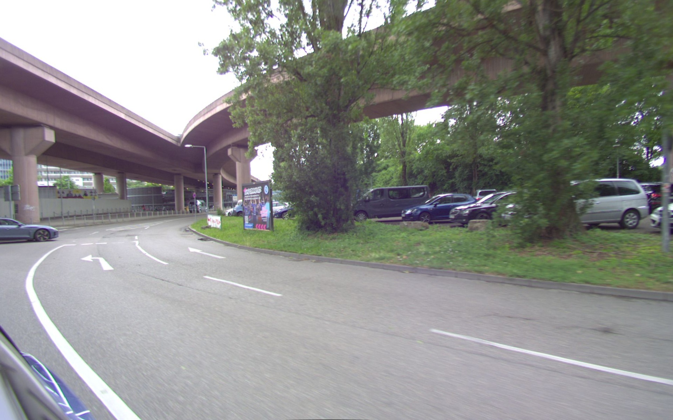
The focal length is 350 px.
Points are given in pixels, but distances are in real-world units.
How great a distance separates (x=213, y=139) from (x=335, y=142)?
46324 mm

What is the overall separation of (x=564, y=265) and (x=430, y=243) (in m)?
4.16

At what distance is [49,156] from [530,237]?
70265mm

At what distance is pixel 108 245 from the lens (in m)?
16.5

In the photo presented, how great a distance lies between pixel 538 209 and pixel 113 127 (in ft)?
176

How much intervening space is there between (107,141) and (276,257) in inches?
1869

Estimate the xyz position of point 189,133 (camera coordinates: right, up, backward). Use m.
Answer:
(-21.17, 10.92, -52.38)

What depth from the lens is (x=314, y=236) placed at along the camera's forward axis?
14996 millimetres

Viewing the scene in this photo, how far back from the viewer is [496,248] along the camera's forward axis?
29.4 ft

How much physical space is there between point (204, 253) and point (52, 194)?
5435 centimetres

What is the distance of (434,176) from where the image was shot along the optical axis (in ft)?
145

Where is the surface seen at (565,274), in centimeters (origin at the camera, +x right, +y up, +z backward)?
(451, -123, -673)

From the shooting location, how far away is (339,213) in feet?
50.1

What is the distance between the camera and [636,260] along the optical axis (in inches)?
289

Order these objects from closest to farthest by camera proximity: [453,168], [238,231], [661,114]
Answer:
1. [661,114]
2. [238,231]
3. [453,168]

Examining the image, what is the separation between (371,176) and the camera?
47.6 feet

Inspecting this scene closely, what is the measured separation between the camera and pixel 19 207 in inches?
1408

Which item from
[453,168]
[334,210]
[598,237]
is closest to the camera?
[598,237]

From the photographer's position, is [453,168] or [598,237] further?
[453,168]

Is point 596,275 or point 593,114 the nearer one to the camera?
point 596,275

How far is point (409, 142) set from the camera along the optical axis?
148 ft

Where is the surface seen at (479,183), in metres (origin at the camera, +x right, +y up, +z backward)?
(14.84, 2.46, -34.93)

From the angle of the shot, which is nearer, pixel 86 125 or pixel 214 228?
pixel 214 228
